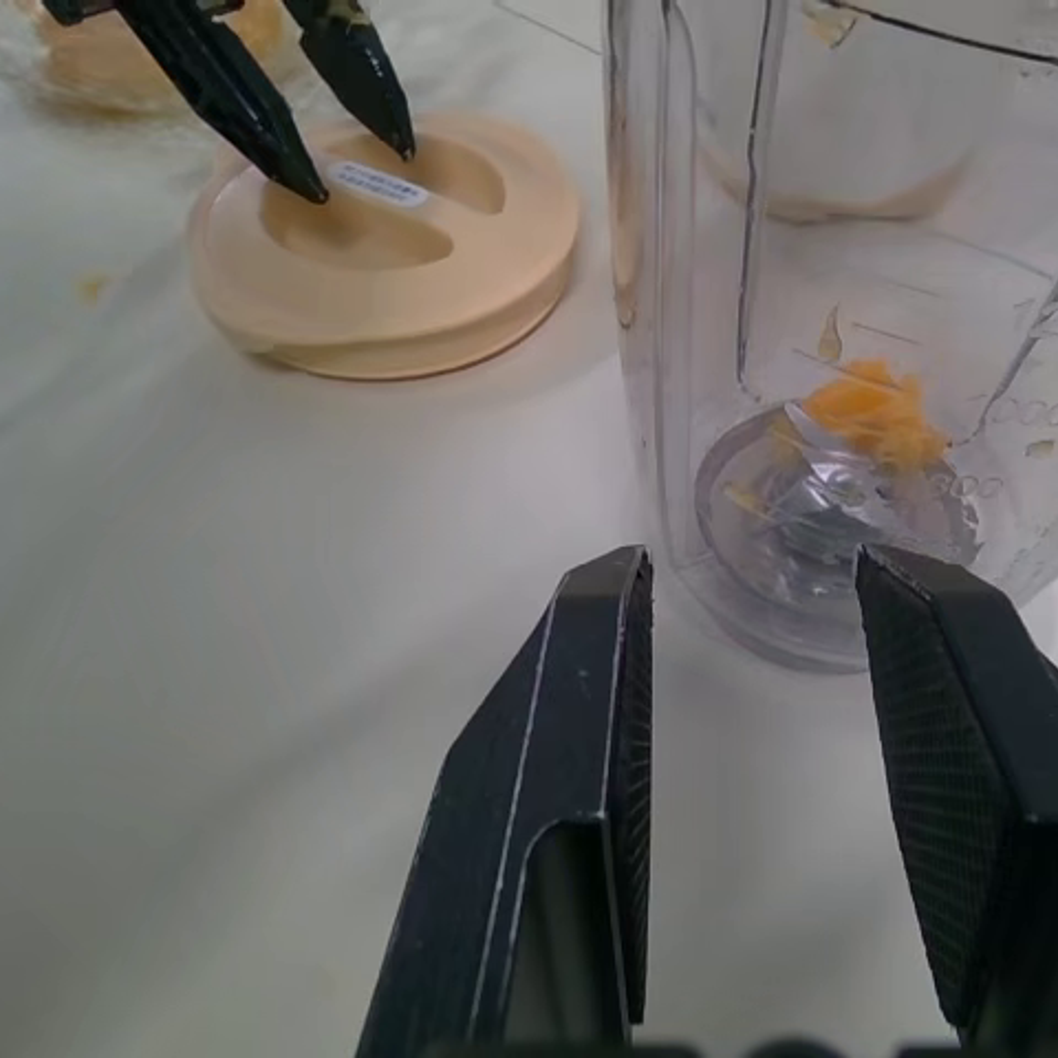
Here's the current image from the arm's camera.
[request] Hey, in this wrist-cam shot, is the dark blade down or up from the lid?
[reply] up
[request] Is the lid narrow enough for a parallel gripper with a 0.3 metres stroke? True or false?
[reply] true
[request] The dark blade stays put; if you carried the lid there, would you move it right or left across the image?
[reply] left
